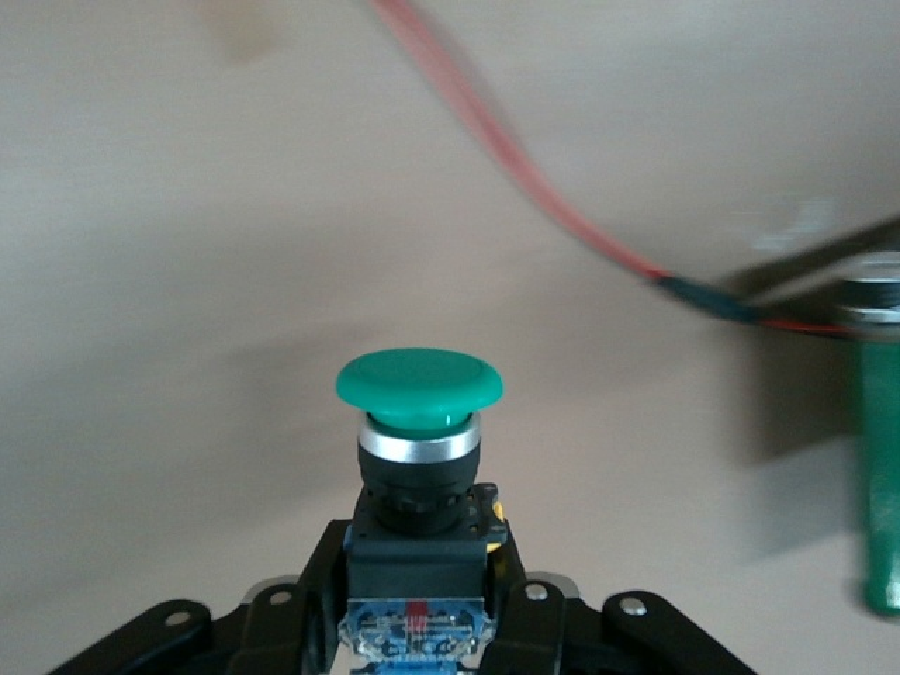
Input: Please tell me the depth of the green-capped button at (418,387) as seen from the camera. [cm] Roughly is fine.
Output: approximately 12 cm
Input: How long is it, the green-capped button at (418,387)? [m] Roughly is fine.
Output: approximately 0.04 m
